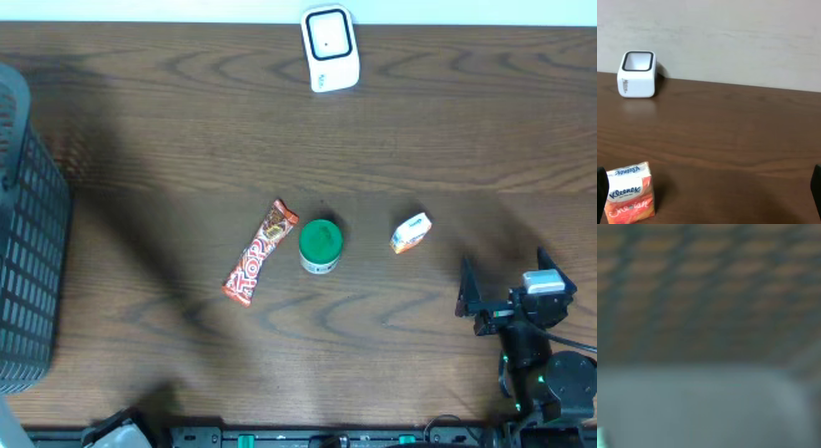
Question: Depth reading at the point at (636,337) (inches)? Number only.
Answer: 15.3

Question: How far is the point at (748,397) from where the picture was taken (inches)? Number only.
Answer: 19.9

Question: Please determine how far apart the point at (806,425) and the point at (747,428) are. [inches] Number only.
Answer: 2.1

